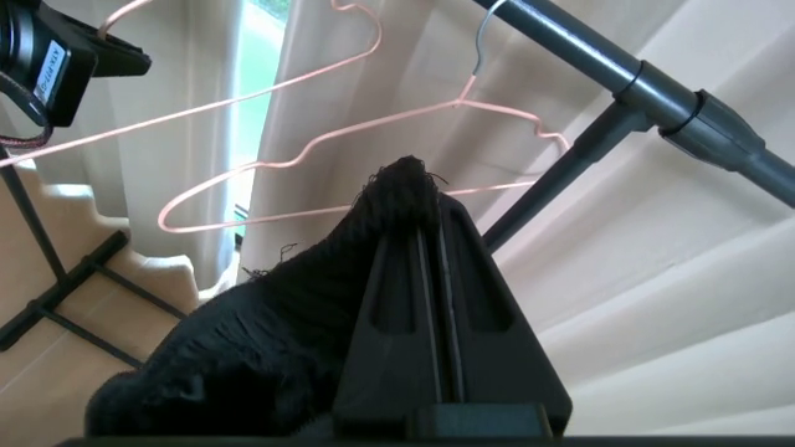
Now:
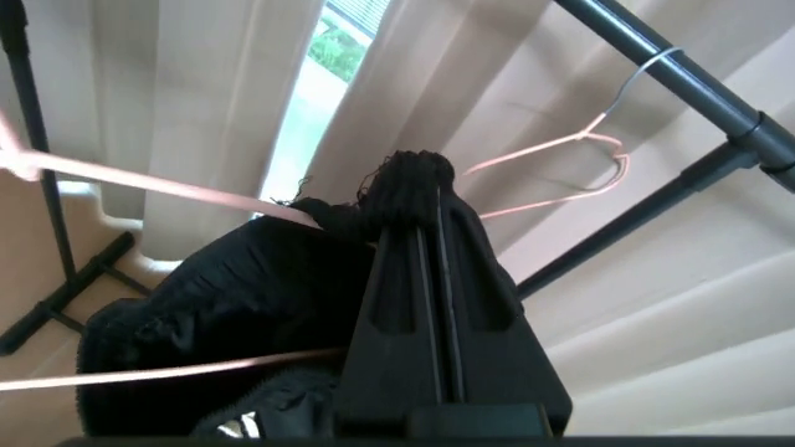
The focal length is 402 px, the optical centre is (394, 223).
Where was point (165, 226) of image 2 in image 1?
[151, 223]
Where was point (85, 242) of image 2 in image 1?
[79, 242]
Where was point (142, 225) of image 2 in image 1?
[129, 223]
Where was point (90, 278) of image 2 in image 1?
[81, 277]
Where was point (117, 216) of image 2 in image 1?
[109, 216]
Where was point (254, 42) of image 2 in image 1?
[183, 32]
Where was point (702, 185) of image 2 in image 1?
[598, 155]
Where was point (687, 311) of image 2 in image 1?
[660, 300]
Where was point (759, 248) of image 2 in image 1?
[727, 228]
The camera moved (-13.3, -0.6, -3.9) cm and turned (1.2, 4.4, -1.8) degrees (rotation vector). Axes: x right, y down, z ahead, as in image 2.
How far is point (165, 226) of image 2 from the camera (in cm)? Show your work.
Match in image 1: (151, 223)
Lens distortion: small
Corrected for the turn = (151, 223) rotated by (-1.2, -4.4, 1.8) degrees = (107, 223)
Shift in x = 107 - 165 = -58 px
Pixels from centre = 107 - 394 = -287 px
Depth = (focal length × move right - pixels from centre × move ahead) / shift = (402 × (-13.3) - (-287) × (-3.9)) / (-58) = (-5346.6 - 1119.3) / (-58) = -6465.9 / (-58) = 111.5 cm
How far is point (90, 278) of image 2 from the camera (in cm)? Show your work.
Match in image 1: (81, 277)
Lens distortion: small
Corrected for the turn = (81, 277) rotated by (-1.2, -4.4, 1.8) degrees = (25, 278)
Shift in x = 25 - 90 = -65 px
Pixels from centre = 25 - 394 = -369 px
Depth = (focal length × move right - pixels from centre × move ahead) / shift = (402 × (-13.3) - (-369) × (-3.9)) / (-65) = (-5346.6 - 1439.1) / (-65) = -6785.7 / (-65) = 104.4 cm
